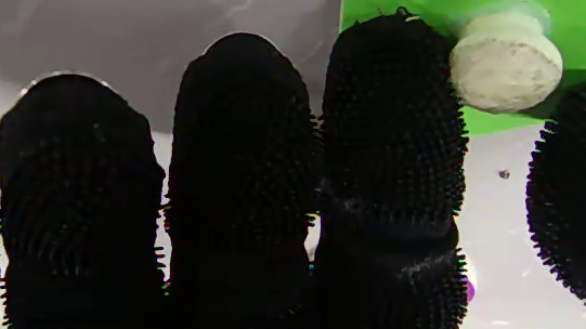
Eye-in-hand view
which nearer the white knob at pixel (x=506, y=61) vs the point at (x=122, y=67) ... white knob at pixel (x=506, y=61)
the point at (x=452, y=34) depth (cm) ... 8.4
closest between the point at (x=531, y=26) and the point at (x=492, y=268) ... point at (x=531, y=26)
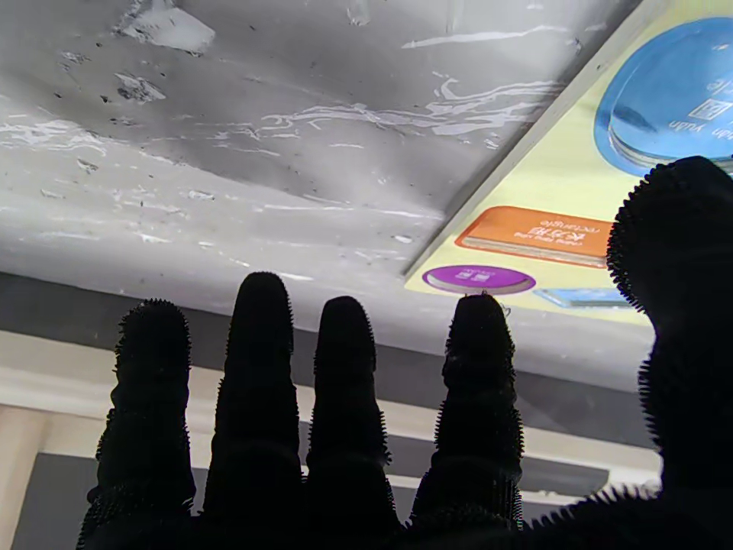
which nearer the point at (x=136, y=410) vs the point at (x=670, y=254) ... point at (x=670, y=254)
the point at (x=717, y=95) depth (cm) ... 8.1
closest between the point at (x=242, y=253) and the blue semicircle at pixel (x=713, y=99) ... blue semicircle at pixel (x=713, y=99)
